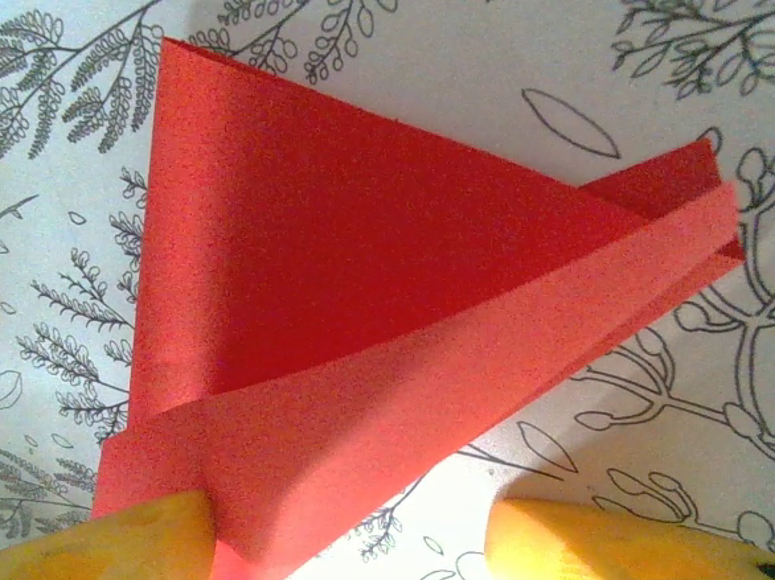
My fingers need to get to the red paper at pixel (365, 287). Left or right, up or down, forward or back, by how much each? Give it in inches. Digits only. Positive means right and down and forward.
=> (+0.0, -1.7, +0.2)
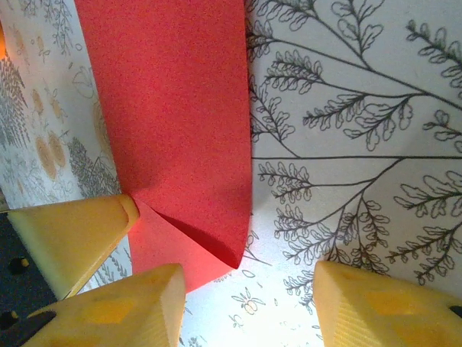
My fingers need to get to the red paper at pixel (165, 40). Left or right, up or down, forward or back, by how much each? Give it in inches. Digits only. Positive means right and down and forward.
=> (-1.1, -2.6, +1.6)
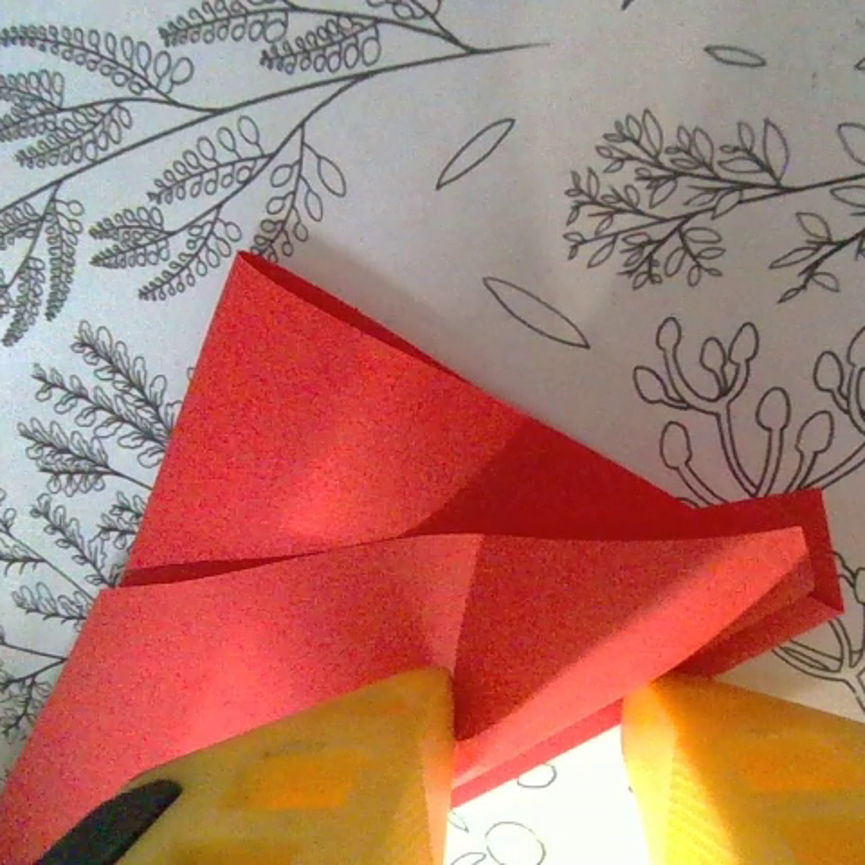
My fingers need to get to the red paper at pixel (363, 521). Left or right, up or down, forward or back, by how much each? Give it in inches. Digits only. Use signs: + is right and down and forward.
=> (-0.9, -0.9, +0.3)
